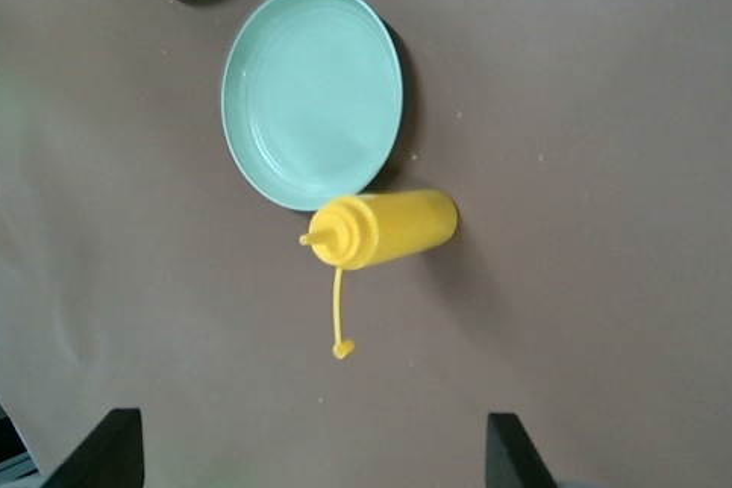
Calculate the end-effector-frame translation, excluding approach, that aligns the gripper with the blue plate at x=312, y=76. Answer in inches.
Answer: left: 1.1 inches and up: 5.5 inches
Relative to the gripper, how far over to the left or right is the yellow squeeze bottle in inches?
Answer: right: 0.5 inches
How far away from the viewer does the blue plate sit in inches?
Answer: 21.1 inches
Does the TCP fall short of the yellow squeeze bottle after 4 inches along its heading?
Answer: yes
Give the up/down error between the gripper's forward axis and the yellow squeeze bottle, measured in the wrist camera view. Answer in inches.
Answer: up: 1.0 inches
